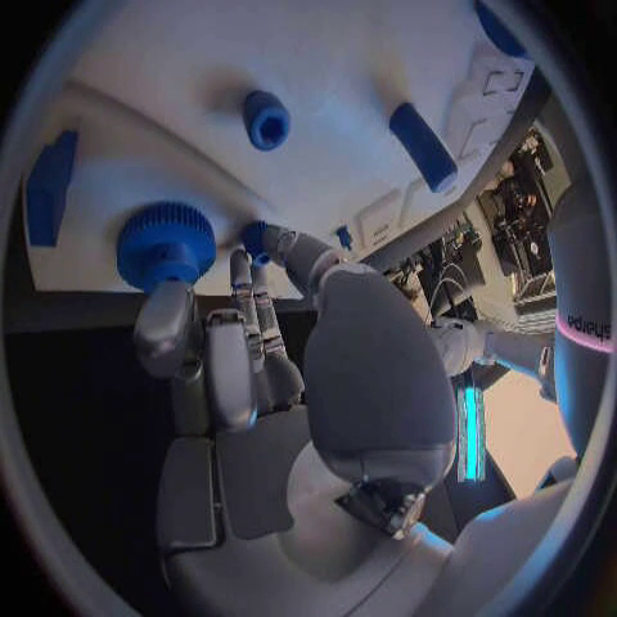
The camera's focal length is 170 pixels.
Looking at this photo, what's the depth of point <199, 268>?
10.4 cm

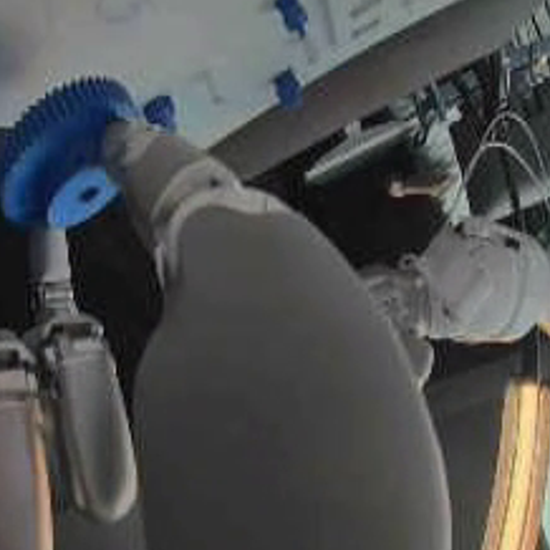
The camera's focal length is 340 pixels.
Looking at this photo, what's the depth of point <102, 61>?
14.5 cm

